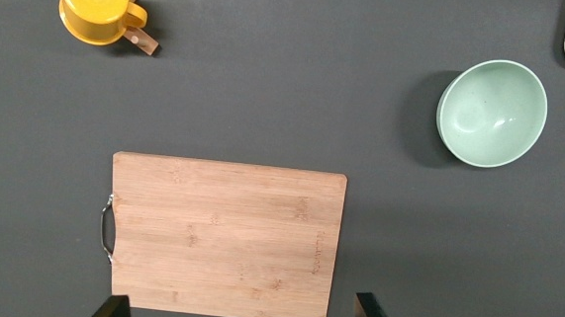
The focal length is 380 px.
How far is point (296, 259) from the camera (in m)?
0.565
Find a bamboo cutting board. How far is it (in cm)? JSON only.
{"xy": [222, 239], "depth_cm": 56.0}
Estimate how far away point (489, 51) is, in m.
0.514
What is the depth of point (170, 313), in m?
0.596
